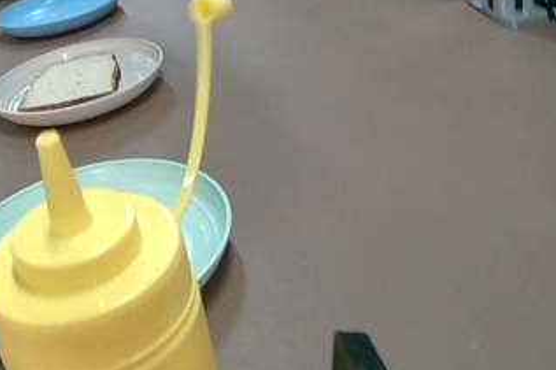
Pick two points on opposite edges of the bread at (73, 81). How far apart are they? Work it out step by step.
Real span ~ 10.8 cm
Opposite edges: (25, 95), (119, 68)
Apparent span = sqrt((119 - 25)**2 + (95 - 68)**2) = 98 px
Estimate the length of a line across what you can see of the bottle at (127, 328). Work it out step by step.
Real span ~ 5.8 cm
Opposite edges: (7, 368), (201, 305)
Apparent span = sqrt((201 - 7)**2 + (368 - 305)**2) = 204 px
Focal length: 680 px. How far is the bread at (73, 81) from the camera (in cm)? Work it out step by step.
Distance from the camera = focal length * real span / apparent span = 680 * 10.8 / 98 = 74.9 cm
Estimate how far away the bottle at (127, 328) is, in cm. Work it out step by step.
Distance from the camera = focal length * real span / apparent span = 680 * 5.8 / 204 = 19.3 cm
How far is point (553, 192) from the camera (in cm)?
44.3
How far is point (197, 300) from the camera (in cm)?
20.2
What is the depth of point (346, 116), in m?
0.591
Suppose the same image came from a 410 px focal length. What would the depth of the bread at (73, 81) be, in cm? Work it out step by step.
Distance from the camera = focal length * real span / apparent span = 410 * 10.8 / 98 = 45.2 cm
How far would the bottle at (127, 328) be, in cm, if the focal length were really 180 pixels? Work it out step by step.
Distance from the camera = focal length * real span / apparent span = 180 * 5.8 / 204 = 5.1 cm
